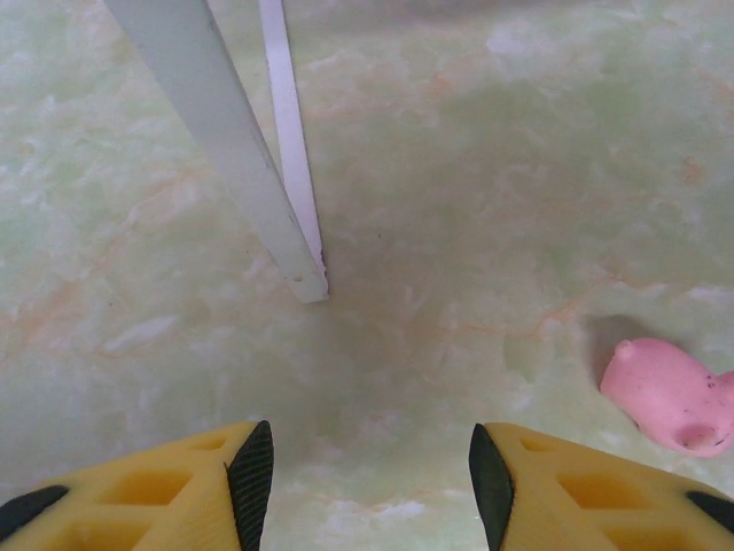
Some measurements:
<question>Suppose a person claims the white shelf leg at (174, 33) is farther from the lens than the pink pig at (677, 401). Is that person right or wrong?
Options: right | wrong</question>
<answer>wrong</answer>
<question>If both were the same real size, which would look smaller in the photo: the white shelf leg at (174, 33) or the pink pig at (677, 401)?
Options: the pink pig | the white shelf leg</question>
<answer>the pink pig</answer>
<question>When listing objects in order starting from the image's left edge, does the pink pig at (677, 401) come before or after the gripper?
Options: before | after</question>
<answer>after</answer>
